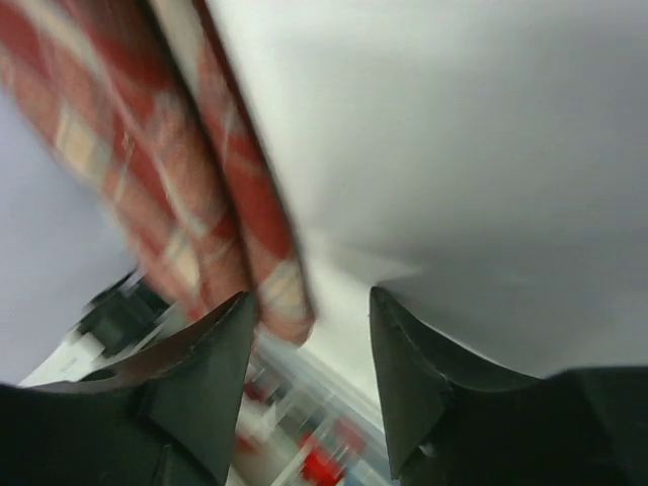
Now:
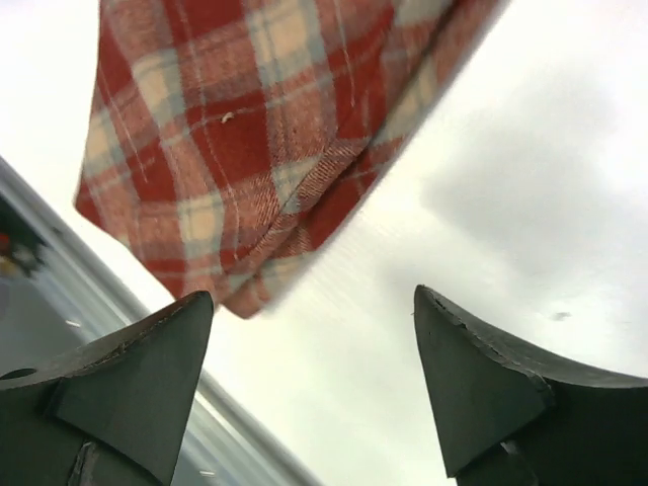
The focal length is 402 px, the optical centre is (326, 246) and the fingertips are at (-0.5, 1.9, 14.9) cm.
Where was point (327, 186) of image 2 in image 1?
[216, 186]
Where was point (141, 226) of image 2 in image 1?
[167, 281]
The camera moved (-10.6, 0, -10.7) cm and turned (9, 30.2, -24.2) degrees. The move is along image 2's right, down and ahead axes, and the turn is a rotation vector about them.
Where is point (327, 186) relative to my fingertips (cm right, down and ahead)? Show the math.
In image 1: (216, 186)
Lens distortion: small
Without the rotation = (216, 186) rotated by (-9, -30.2, 24.2) degrees = (-29, 134)
Shift in x = -29 - 327 = -356 px
Pixels from centre = -29 - 326 = -355 px
Depth = (focal length * move right - pixels from centre * move ahead) / shift = (402 * (-10.6) - (-355) * (-10.7)) / (-356) = (-4261.2 - 3798.5) / (-356) = -8059.7 / (-356) = 22.6 cm
Right of the camera = (x - centre x) * depth / focal length = (327 - 326) * 22.6 / 402 = 0.1 cm
Down from the camera = (y - centre y) * depth / focal length = (186 - 246) * 22.6 / 402 = -3.4 cm
From the fingertips = (right, down, depth) - fingertips = (0.1, -3.4, 22.6) - (-0.5, 1.9, 14.9) = (0.6, -5.3, 7.7) cm
Between the fingers? no
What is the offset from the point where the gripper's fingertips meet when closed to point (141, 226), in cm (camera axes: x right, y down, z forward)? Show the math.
In image 1: (167, 281)
Lens distortion: small
Without the rotation = (167, 281) rotated by (-9, -30.2, 24.2) degrees = (-201, 213)
Shift in x = -201 - 141 = -342 px
Pixels from centre = -201 - 326 = -527 px
Depth = (focal length * move right - pixels from centre * move ahead) / shift = (402 * (-10.6) - (-527) * (-10.7)) / (-342) = (-4261.2 - 5638.9) / (-342) = -9900.1 / (-342) = 28.9 cm
Right of the camera = (x - centre x) * depth / focal length = (141 - 326) * 28.9 / 402 = -13.3 cm
Down from the camera = (y - centre y) * depth / focal length = (226 - 246) * 28.9 / 402 = -1.4 cm
From the fingertips = (right, down, depth) - fingertips = (-13.3, -1.4, 28.9) - (-0.5, 1.9, 14.9) = (-12.8, -3.3, 14.0) cm
Between the fingers? no
